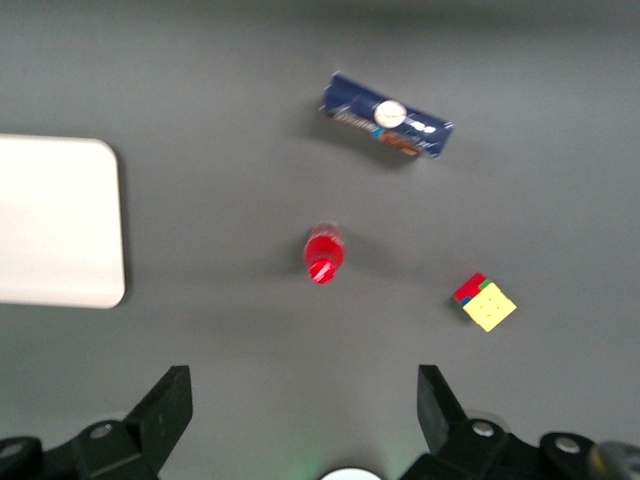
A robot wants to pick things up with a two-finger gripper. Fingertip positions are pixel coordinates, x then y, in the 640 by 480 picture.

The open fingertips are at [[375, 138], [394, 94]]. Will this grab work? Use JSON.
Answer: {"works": true}

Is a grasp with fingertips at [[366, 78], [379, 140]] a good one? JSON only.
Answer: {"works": true}

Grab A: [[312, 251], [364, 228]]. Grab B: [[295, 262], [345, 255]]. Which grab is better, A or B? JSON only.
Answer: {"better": "B", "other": "finger_hits_object"}

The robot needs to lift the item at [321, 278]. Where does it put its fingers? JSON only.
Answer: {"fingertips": [[289, 260], [353, 266]]}

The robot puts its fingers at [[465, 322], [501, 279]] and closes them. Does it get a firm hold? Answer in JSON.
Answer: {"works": true}

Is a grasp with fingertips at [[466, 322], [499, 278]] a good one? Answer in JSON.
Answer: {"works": true}

